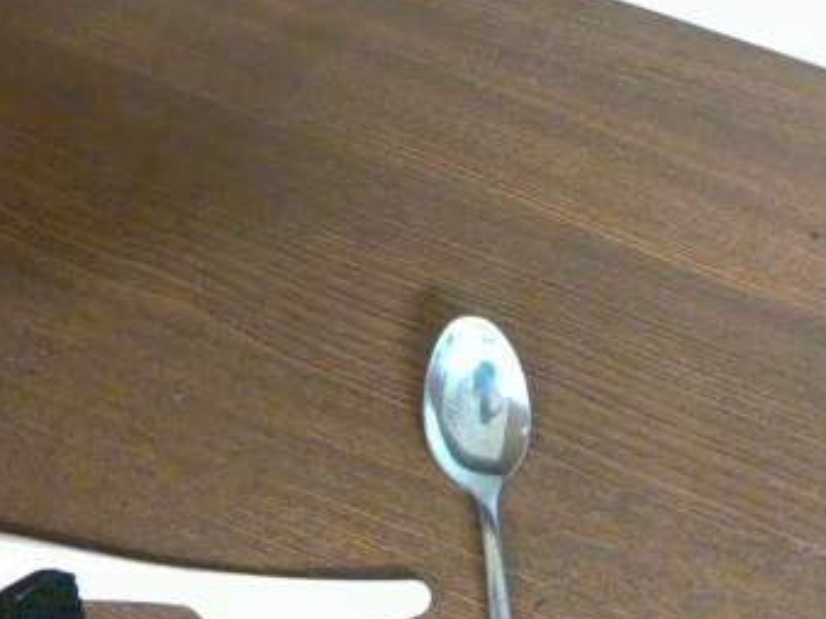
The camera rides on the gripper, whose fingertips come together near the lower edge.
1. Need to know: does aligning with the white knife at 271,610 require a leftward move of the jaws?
yes
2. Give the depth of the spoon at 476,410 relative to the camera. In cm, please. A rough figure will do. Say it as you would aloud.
thirty centimetres
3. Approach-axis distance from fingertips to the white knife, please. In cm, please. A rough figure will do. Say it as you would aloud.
thirteen centimetres
